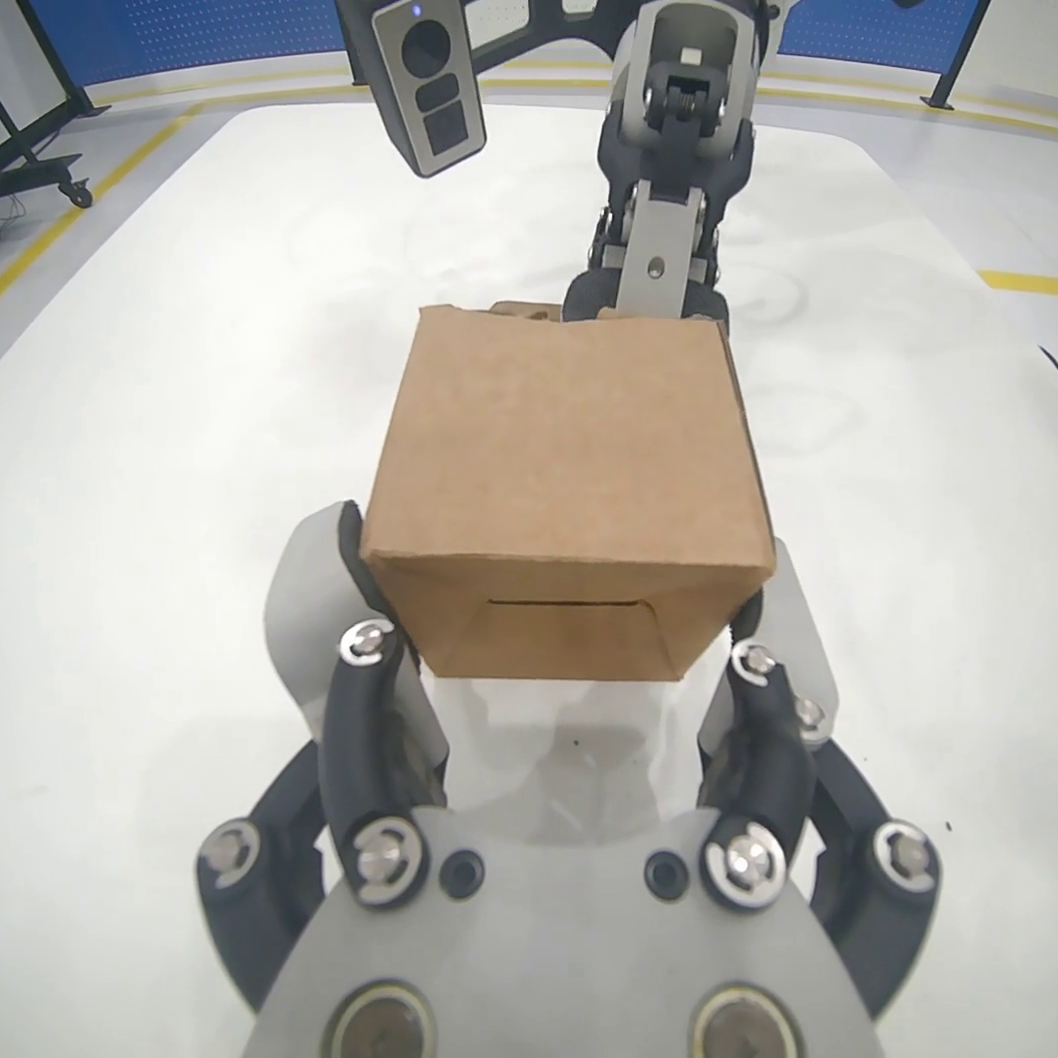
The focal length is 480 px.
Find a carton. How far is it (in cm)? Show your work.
Pixel: (570, 473)
Opposite edges: (371, 489), (764, 494)
Size in pixels = √((764 − 371)² + (494 − 489)²) = 393 px
Physical size ≈ 8.0 cm
Depth = focal length × physical size ÷ size in pixels = 480 × 8.0 ÷ 393 = 9.8 cm
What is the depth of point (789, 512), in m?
0.20
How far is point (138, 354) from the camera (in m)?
0.23
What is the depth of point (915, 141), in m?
1.95
